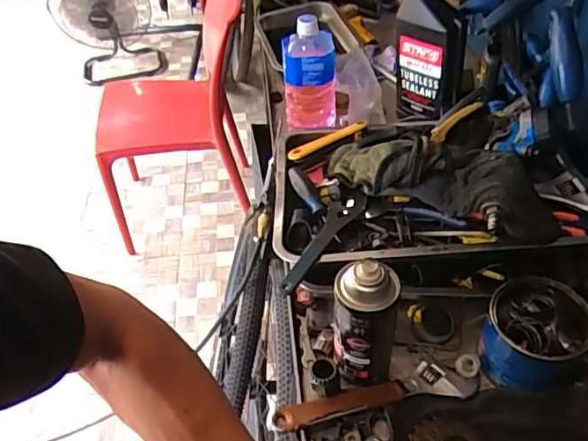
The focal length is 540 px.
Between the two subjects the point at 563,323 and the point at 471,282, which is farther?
the point at 471,282

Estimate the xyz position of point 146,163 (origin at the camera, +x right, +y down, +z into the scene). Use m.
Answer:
(-0.634, -0.246, 2.304)

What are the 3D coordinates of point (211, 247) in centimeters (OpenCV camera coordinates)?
(-30.1, 10.0, 195.9)

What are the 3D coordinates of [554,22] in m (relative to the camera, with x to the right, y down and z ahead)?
(0.298, -0.226, 0.636)

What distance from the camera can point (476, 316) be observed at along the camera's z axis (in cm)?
67.3

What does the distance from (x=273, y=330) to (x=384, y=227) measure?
0.68 m

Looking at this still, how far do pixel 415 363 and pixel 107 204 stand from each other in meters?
1.64

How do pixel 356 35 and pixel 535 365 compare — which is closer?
pixel 535 365

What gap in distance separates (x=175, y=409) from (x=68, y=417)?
55.89 inches

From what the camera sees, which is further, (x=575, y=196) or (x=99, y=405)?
(x=99, y=405)

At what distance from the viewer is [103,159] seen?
63.23 inches

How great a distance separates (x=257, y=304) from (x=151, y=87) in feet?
3.87

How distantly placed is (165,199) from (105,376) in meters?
1.74

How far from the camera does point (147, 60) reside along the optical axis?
277.6 cm

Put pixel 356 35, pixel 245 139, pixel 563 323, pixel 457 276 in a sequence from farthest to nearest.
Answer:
pixel 245 139, pixel 356 35, pixel 457 276, pixel 563 323

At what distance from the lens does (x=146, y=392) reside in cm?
41.7

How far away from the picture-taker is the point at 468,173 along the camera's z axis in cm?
63.8

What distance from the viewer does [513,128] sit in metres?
0.71

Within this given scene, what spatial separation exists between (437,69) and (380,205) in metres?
0.28

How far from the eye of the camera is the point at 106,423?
143.7cm

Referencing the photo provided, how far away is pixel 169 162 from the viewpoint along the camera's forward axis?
7.466ft

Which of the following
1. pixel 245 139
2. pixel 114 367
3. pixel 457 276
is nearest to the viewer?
pixel 114 367

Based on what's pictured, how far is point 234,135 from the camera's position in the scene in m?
2.33
